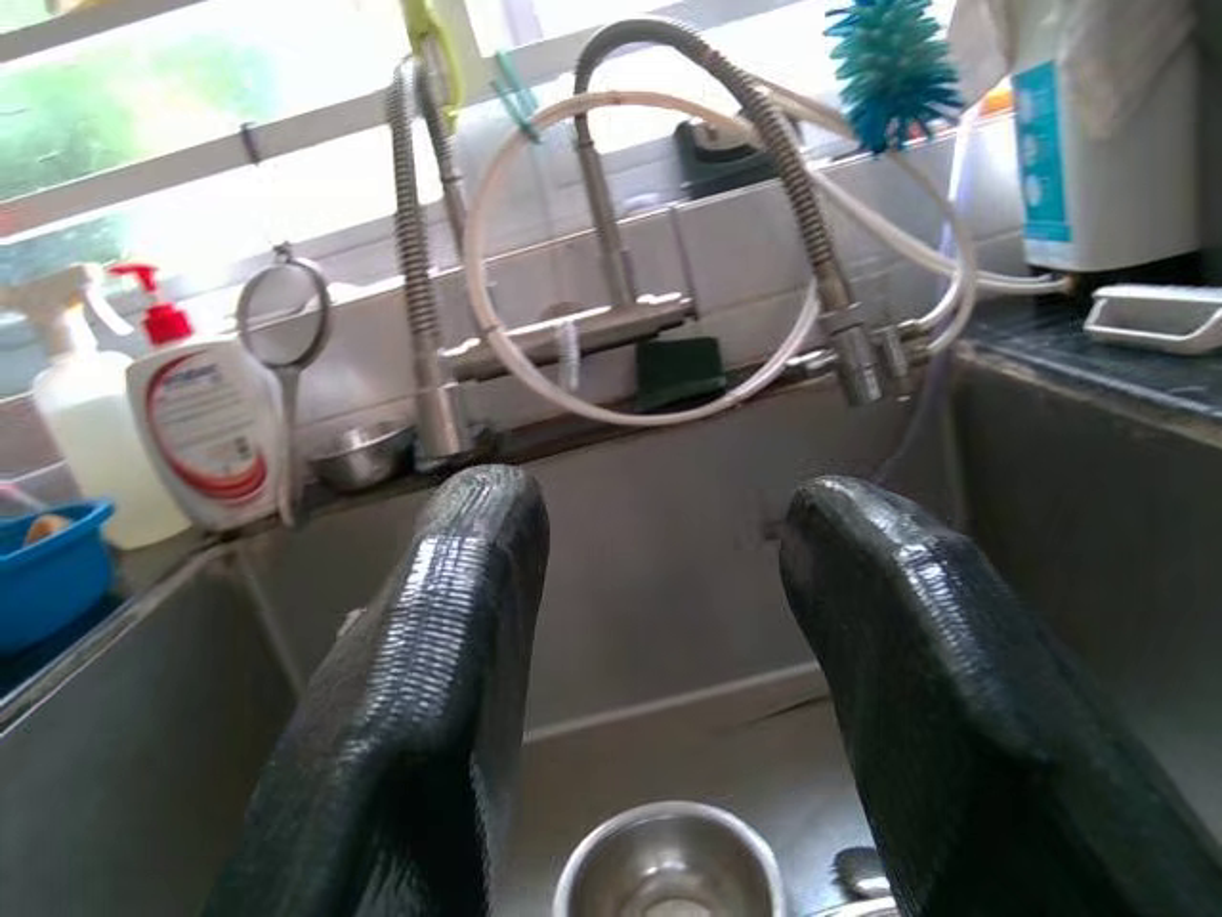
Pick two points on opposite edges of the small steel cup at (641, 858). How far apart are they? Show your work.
Actual span ≈ 11.1 cm
Opposite edges: (569, 858), (776, 858)
Apparent span = 776 − 569 = 207 px
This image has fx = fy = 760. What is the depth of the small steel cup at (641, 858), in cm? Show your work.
Depth = focal length × actual span / apparent span = 760 × 11.1 / 207 = 40.8 cm
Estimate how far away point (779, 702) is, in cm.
54.0
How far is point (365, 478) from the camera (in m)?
0.521
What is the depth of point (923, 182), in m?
0.420
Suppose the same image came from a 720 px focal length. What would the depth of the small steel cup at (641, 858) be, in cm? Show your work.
Depth = focal length × actual span / apparent span = 720 × 11.1 / 207 = 38.6 cm
